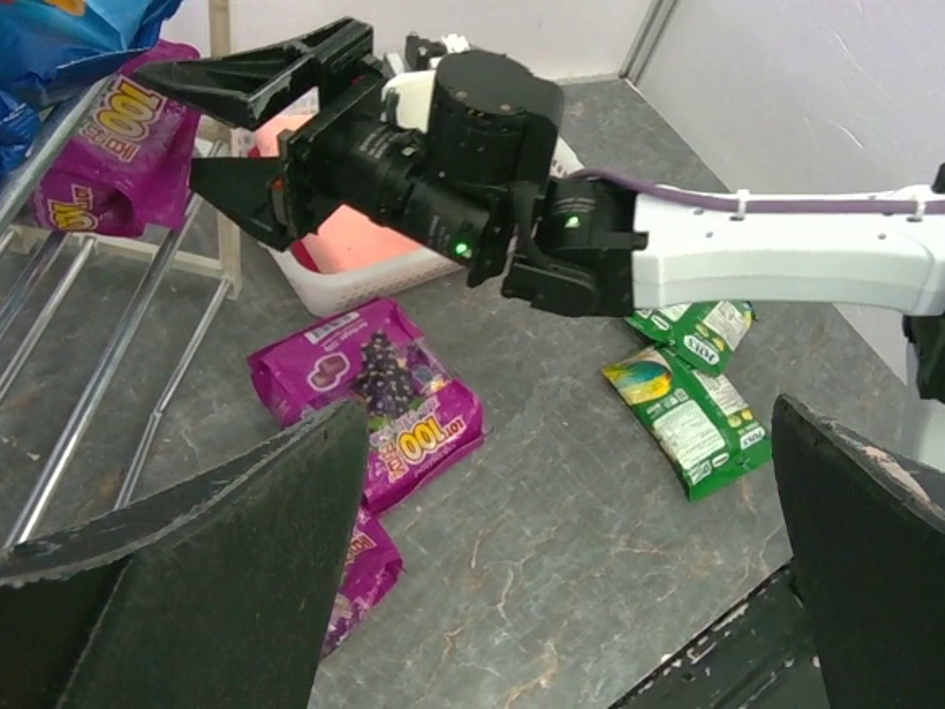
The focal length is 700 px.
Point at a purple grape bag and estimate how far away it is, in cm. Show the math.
Pixel: (356, 356)
Endpoints: (308, 327), (435, 476)
Span in the image = √((435 - 308)² + (476 - 327)²) = 196 px
Real span ≈ 16.4 cm
Distance = focal length × real span / span in the image = 700 × 16.4 / 196 = 58.6 cm
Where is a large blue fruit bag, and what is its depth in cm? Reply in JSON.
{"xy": [23, 12], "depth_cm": 25.9}
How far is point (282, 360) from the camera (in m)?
0.56
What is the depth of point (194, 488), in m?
0.10
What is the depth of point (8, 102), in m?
0.24
